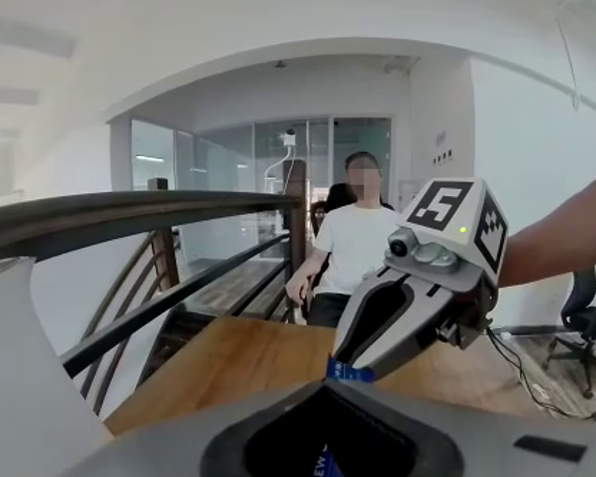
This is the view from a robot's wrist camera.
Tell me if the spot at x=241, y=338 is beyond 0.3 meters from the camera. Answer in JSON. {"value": true}
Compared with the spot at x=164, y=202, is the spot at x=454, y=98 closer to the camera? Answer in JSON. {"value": false}
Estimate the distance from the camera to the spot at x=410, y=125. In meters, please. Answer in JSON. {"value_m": 2.75}
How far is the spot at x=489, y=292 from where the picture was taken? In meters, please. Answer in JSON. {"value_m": 0.13}
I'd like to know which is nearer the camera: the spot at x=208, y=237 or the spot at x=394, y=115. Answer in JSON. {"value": "spot at x=394, y=115"}
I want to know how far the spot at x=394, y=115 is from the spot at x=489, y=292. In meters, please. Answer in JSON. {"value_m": 3.52}
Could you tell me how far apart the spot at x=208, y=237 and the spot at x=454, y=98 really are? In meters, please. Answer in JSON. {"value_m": 4.29}
